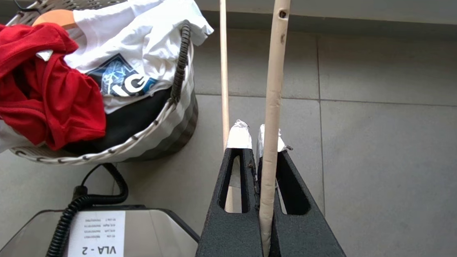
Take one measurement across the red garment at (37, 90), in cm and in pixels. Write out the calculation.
Real size ≈ 17.6 cm
Edges: (37, 25), (37, 144)
Size in pixels = 144 − 25 = 119 px
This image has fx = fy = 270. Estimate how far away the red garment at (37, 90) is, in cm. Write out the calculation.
Depth = focal length × real size ÷ size in pixels = 270 × 17.6 ÷ 119 = 39.9 cm
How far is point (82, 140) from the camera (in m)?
0.443
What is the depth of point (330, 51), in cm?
83.9
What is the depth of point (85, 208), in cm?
50.2
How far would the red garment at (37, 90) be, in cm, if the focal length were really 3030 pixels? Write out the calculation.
Depth = focal length × real size ÷ size in pixels = 3030 × 17.6 ÷ 119 = 448.1 cm
